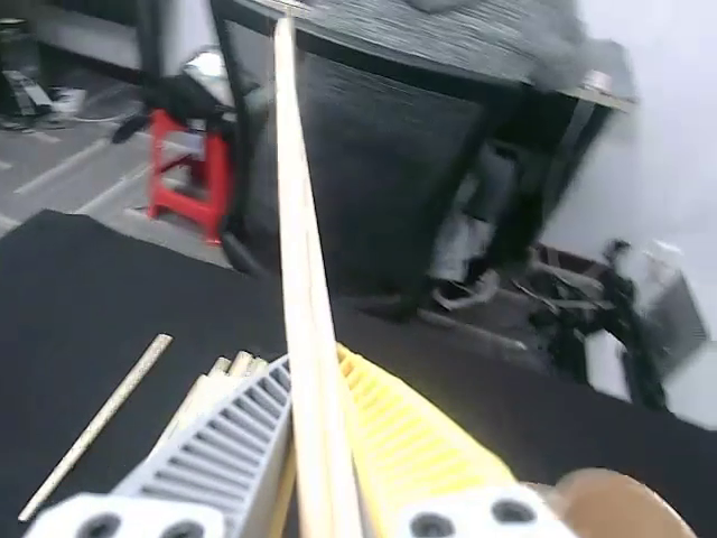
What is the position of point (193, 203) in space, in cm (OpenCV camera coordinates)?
(-51.8, -19.8, 172.6)

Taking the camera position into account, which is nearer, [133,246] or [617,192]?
[133,246]

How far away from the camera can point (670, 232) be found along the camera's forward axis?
1.403 m

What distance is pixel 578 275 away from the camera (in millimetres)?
1688

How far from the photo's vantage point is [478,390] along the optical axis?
0.550 metres

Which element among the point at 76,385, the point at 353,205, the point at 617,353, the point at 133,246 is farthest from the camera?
the point at 617,353

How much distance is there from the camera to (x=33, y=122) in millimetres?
2161

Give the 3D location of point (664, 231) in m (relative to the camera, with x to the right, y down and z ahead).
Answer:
(0.895, -0.086, 1.436)

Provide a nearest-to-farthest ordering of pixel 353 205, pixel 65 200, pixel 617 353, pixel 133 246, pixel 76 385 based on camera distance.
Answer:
1. pixel 76 385
2. pixel 133 246
3. pixel 353 205
4. pixel 617 353
5. pixel 65 200

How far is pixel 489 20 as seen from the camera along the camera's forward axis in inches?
28.34

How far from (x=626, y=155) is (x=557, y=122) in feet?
0.880

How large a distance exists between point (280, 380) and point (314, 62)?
674 mm

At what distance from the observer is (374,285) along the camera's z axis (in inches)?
36.63

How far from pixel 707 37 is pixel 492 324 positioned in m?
0.947

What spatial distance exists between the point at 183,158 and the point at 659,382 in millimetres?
1627

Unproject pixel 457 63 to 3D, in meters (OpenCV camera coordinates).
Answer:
(0.152, -0.272, 0.699)

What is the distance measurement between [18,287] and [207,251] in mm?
1227

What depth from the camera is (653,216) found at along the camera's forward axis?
1503mm

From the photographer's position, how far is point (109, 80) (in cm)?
248.1

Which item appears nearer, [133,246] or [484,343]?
[133,246]

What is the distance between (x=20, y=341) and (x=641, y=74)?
61.14 inches

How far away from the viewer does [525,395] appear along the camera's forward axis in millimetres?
558

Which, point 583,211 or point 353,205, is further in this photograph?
point 583,211
